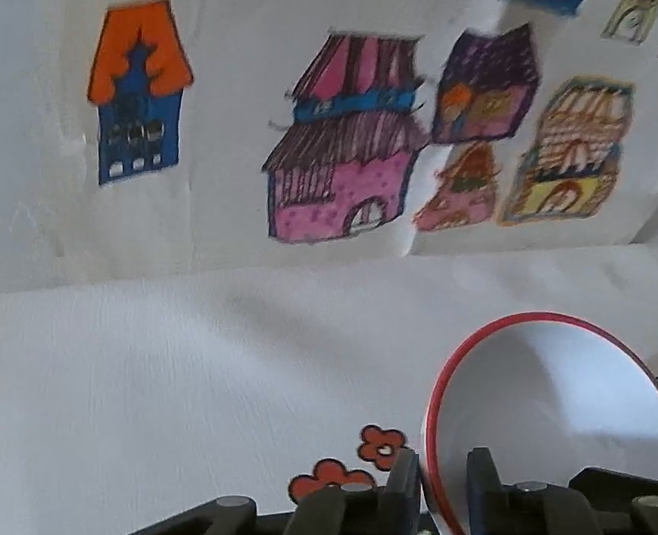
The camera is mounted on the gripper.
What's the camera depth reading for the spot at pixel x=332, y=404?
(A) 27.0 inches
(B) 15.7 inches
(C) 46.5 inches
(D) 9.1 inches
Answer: D
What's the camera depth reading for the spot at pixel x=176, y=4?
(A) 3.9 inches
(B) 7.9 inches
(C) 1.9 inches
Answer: B
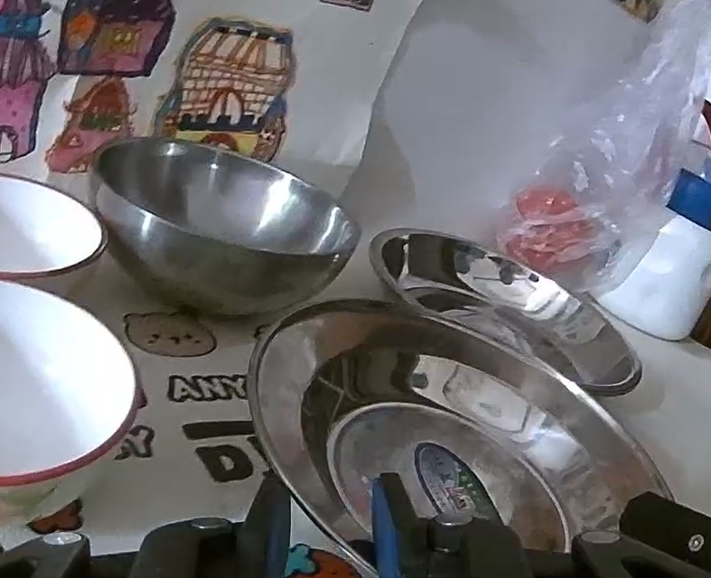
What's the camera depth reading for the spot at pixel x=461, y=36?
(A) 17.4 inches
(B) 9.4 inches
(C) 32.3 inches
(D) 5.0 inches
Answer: A
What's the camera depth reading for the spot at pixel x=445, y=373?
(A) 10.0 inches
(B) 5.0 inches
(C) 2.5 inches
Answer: A
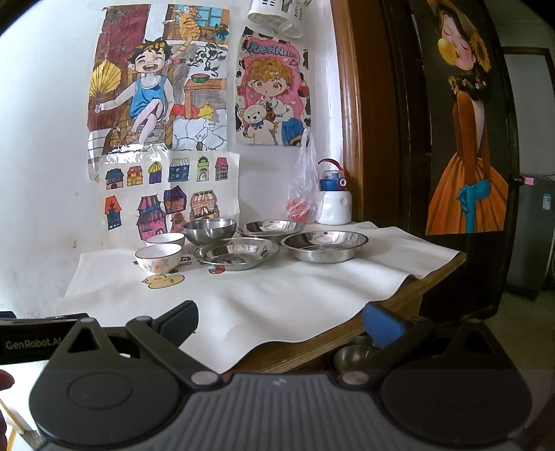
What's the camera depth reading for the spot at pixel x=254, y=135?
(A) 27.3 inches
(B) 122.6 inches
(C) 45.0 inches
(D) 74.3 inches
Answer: A
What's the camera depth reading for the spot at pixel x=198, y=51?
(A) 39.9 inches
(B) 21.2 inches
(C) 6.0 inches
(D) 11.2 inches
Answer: B
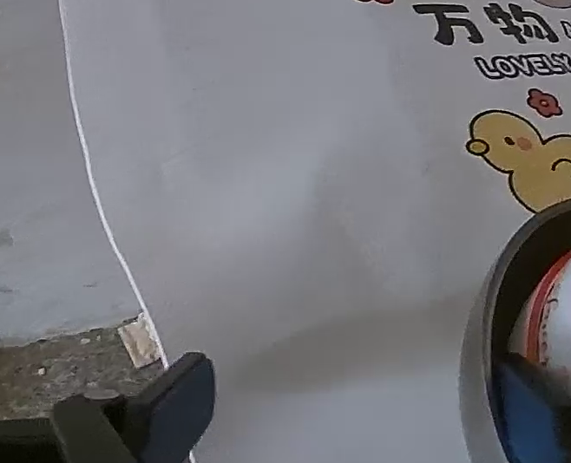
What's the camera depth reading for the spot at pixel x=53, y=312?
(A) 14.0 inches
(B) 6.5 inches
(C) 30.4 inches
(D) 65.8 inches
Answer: C
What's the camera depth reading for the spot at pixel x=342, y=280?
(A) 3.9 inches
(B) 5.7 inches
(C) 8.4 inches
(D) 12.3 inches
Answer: C
